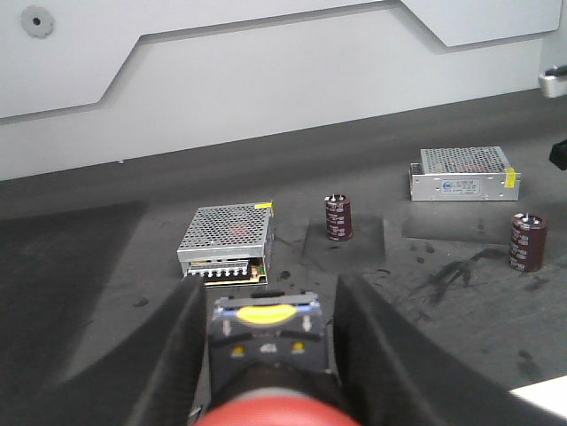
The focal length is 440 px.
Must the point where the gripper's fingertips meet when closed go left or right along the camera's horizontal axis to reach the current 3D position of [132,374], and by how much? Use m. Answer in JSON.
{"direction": "left", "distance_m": 0.023}

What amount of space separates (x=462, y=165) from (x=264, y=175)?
1.053ft

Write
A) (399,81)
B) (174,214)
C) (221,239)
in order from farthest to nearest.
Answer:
(399,81) → (174,214) → (221,239)

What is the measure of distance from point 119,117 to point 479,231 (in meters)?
0.712

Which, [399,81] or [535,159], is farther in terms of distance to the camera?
[399,81]

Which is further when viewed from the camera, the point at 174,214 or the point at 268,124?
the point at 268,124

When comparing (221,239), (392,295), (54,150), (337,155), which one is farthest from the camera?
(54,150)

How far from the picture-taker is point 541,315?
1.256 feet

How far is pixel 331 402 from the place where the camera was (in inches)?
3.45

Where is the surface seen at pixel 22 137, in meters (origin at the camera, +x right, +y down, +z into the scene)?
(-0.504, -0.115, 0.893)

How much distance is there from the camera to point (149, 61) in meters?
0.868

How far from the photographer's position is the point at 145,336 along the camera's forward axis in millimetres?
84

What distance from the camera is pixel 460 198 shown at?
1.912 ft

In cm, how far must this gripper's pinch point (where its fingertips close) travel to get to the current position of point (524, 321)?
34.6

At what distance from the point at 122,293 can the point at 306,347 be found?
1.442 ft

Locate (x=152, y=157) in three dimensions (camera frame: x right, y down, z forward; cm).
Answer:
(-25.5, -7.8, 93.9)

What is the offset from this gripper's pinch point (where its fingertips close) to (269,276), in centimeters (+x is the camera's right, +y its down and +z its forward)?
(-0.3, 6.1, 36.6)

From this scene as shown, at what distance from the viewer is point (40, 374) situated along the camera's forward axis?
15.62 inches

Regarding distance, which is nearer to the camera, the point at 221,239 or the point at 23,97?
the point at 221,239

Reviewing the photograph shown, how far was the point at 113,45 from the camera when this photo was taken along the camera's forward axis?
32.59 inches

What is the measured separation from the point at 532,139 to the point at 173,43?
67.7 cm

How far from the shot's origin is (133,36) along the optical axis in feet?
2.710

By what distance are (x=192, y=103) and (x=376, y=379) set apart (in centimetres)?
88.6

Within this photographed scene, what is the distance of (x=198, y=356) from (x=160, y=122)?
0.872 meters

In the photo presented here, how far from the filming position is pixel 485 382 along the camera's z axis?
7.1 centimetres

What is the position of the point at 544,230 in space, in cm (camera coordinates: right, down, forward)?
(26.0, 3.4, 42.0)

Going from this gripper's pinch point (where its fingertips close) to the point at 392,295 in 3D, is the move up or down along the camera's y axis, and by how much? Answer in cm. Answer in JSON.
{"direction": "down", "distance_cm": 7.0}
